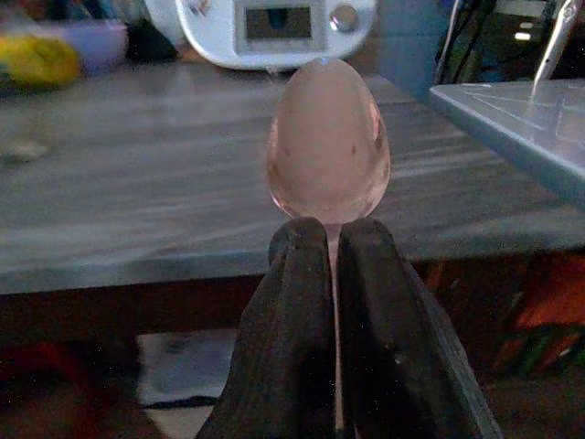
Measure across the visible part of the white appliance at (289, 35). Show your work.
True size ≈ 25.1 cm
Endpoints: (186, 35), (366, 35)
Apparent size = 366 - 186 = 180 px
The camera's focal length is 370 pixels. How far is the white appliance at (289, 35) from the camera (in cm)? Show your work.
Depth = focal length × true size / apparent size = 370 × 25.1 / 180 = 51.6 cm
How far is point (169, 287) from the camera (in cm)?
19.1
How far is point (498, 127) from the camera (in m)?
0.372
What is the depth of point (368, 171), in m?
0.127
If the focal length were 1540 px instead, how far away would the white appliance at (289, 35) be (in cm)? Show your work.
Depth = focal length × true size / apparent size = 1540 × 25.1 / 180 = 214.7 cm
